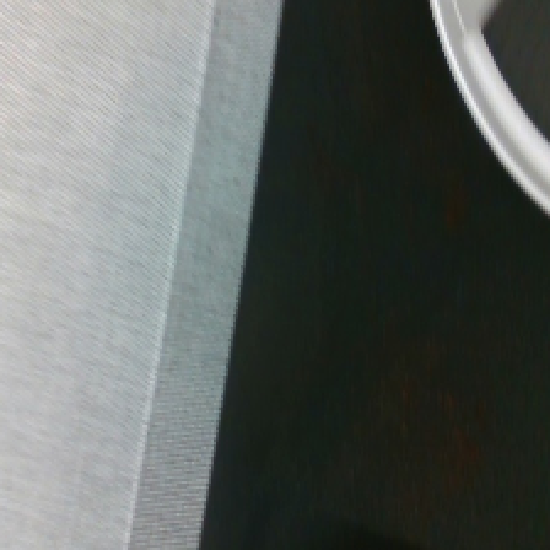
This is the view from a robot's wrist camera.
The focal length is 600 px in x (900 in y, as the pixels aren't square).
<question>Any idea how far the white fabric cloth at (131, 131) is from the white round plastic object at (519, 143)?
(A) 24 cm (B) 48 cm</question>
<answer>A</answer>
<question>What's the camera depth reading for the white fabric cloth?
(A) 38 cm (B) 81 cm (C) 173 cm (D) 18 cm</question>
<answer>A</answer>
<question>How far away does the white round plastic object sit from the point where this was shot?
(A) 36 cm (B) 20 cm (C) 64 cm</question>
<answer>A</answer>
